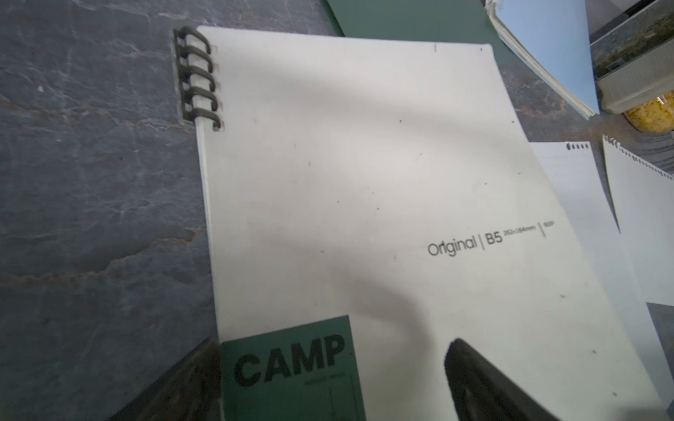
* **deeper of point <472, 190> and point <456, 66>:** point <456, 66>
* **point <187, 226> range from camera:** 10.5 cm
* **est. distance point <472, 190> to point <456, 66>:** 10.7 cm
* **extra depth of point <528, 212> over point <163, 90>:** 6.4 cm
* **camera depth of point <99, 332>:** 8.7 cm
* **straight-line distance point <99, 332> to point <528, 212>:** 25.2 cm
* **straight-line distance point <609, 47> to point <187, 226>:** 51.1 cm
